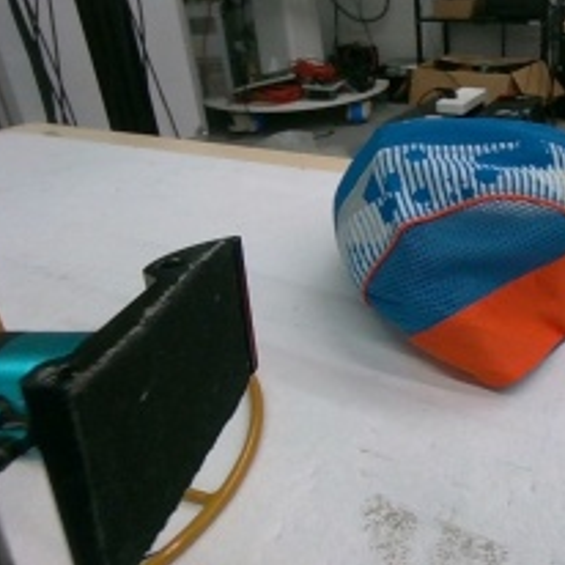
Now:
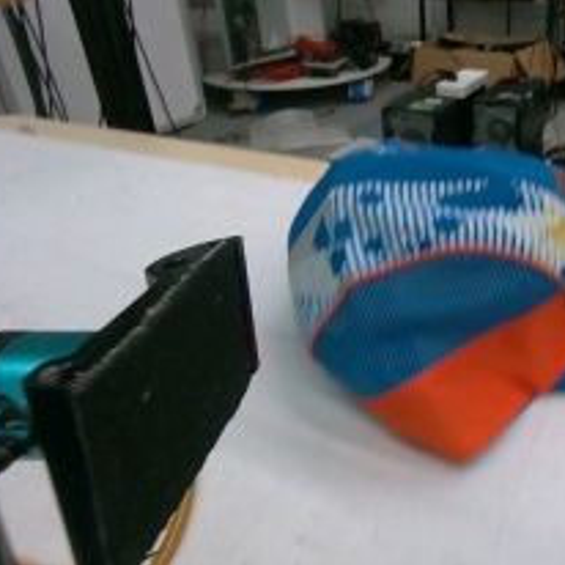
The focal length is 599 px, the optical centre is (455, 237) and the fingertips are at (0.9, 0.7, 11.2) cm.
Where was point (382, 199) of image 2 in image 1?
[426, 156]
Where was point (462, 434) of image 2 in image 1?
[504, 363]
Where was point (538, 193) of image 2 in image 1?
out of view
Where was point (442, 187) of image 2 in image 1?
[479, 148]
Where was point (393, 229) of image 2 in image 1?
[438, 180]
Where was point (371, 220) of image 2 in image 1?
[418, 174]
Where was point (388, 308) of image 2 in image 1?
[436, 249]
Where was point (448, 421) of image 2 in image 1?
[492, 350]
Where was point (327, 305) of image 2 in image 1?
[380, 248]
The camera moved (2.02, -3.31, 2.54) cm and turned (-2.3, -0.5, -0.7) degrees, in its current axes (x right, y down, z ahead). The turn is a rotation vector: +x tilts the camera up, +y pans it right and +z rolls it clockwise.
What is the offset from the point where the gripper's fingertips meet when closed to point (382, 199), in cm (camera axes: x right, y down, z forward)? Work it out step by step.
Same point in image 1: (426, 156)
Lens distortion: small
Corrected for the turn = (426, 156) rotated by (2.3, 0.5, 0.7) degrees = (432, 131)
Shift in y = 131 - 199 = -68 px
Pixels from centre = 131 - 237 = -106 px
Depth = (focal length · move down - pixels from centre · move ahead) / shift = (599 · (-3.31) - (-106) · 2.54) / (-68) = (-1982.69 - (-269.24)) / (-68) = -1713.45 / (-68) = 25.2 cm
Right of the camera = (x - centre x) · depth / focal length = (382 - 455) · 25.2 / 599 = -3.1 cm
Down from the camera = (y - centre y) · depth / focal length = (199 - 237) · 25.2 / 599 = -1.6 cm
Offset = (right, down, depth) - fingertips = (-3.1, -1.6, 25.2) - (0.9, 0.7, 11.2) = (-4.0, -2.3, 14.0) cm
Would the fingertips close on that exact spot? no
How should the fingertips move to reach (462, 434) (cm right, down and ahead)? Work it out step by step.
Same point in image 1: (504, 363)
Lens distortion: small
Corrected for the turn = (504, 363) rotated by (2.3, 0.5, 0.7) degrees = (507, 339)
Shift in y = 339 - 434 = -95 px
Pixels from centre = 339 - 237 = 102 px
Depth = (focal length · move down - pixels from centre · move ahead) / shift = (599 · (-3.31) - 102 · 2.54) / (-95) = (-1982.69 - 259.08) / (-95) = -2241.77 / (-95) = 23.6 cm
Right of the camera = (x - centre x) · depth / focal length = (462 - 455) · 23.6 / 599 = 0.3 cm
Down from the camera = (y - centre y) · depth / focal length = (434 - 237) · 23.6 / 599 = 7.8 cm
Offset = (right, down, depth) - fingertips = (0.3, 7.8, 23.6) - (0.9, 0.7, 11.2) = (-0.6, 7.1, 12.4) cm
Would the fingertips close on that exact spot? no
